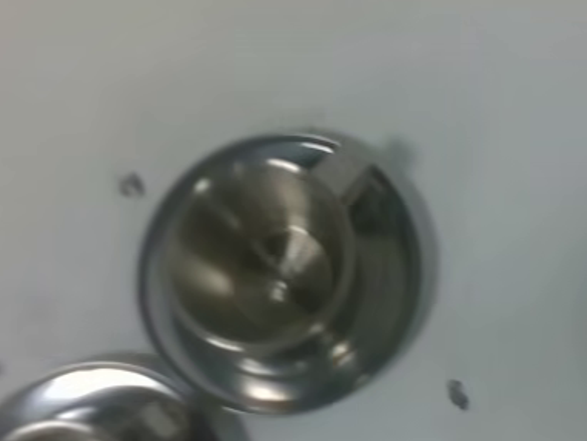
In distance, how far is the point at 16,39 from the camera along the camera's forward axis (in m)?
0.35

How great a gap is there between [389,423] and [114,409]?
8.5 centimetres

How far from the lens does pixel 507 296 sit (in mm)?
295

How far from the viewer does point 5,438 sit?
27.6 centimetres

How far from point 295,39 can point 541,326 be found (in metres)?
0.13

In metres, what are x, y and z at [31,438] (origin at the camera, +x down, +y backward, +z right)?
(0.063, -0.273, -0.076)

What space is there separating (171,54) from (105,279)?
0.273 feet

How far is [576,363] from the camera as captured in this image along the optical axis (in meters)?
0.29

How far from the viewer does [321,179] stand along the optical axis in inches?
10.98

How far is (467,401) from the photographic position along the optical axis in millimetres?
289

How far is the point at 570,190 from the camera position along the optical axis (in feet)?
0.99

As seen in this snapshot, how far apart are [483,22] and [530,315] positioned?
102mm

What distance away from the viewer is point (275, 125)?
1.066 feet

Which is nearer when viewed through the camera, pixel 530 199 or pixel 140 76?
pixel 530 199

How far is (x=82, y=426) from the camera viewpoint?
0.27 meters

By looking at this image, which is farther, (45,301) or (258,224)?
(45,301)

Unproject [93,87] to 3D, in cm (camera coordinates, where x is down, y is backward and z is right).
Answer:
(-4.7, -34.2, -7.1)

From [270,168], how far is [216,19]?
8.5 cm

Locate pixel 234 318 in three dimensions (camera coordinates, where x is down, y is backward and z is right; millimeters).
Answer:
(29, -276, -17)

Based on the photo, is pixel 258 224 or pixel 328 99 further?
pixel 328 99

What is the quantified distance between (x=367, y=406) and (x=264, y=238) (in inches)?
2.49
